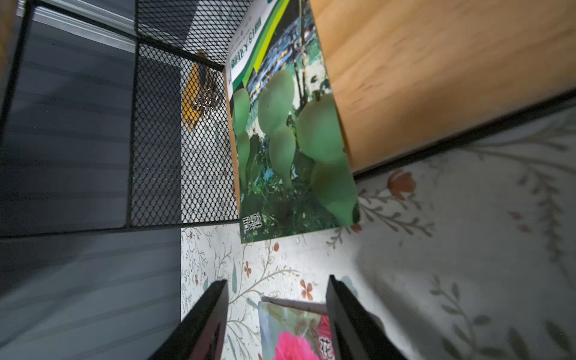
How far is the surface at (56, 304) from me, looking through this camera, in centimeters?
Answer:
around 36cm
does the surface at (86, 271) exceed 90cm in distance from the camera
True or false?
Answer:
false
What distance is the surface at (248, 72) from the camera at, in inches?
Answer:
around 7in
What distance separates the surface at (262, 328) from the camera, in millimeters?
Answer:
around 168mm
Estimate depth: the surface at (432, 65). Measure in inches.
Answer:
around 3in
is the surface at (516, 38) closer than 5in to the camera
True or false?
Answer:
true
